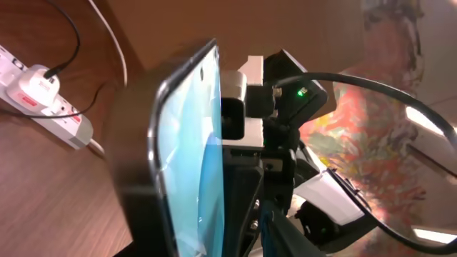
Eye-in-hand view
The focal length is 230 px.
Input: Pushing the charger at (30,84) from its left side in the image, would it travel toward the middle or the edge of the photo?
A. the middle
B. the edge
Output: A
Input: If a conveyor moved the socket at (53,113) sideways until it reached the gripper, would it carry the socket at (53,113) left or right in the camera image?
A. left
B. right
Output: B
Input: Does the right side of the frame lie nearer to the socket at (53,113) than the left side does?
A. yes
B. no
Output: B
